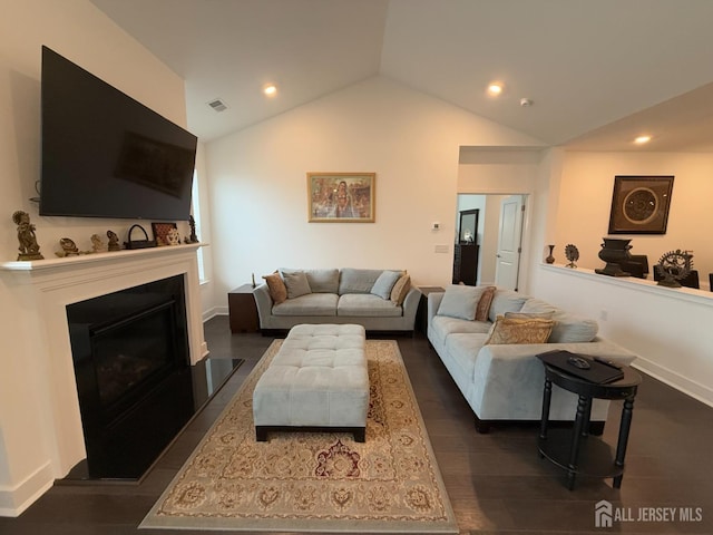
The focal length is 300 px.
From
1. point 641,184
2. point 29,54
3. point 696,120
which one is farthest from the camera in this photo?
point 641,184

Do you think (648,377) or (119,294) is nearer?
(119,294)

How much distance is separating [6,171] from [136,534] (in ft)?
6.18

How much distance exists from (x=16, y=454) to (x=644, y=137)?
6503 mm

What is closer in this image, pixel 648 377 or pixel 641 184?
pixel 648 377

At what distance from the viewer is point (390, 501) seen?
1592mm

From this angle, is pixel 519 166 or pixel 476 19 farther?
pixel 519 166

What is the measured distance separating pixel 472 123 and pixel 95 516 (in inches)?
212

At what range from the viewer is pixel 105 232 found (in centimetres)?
213

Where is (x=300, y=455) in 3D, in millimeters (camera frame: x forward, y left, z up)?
(1909, 357, -1192)

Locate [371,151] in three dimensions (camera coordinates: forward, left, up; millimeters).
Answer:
(4535, -227, 1756)

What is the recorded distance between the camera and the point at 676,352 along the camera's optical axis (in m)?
2.76

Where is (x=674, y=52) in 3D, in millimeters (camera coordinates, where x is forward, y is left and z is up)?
(2334, -2470, 1665)

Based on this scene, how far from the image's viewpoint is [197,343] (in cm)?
319

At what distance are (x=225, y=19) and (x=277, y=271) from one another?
3.01m

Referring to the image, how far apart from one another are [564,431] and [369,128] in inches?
166

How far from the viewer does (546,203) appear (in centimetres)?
451

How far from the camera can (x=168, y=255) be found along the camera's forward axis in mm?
2705

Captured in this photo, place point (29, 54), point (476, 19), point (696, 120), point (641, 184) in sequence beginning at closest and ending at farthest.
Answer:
point (29, 54) < point (476, 19) < point (696, 120) < point (641, 184)

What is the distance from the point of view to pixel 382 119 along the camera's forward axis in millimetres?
4480

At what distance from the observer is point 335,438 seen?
2062 millimetres

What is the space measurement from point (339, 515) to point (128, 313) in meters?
2.07

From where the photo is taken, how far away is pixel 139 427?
2162 mm
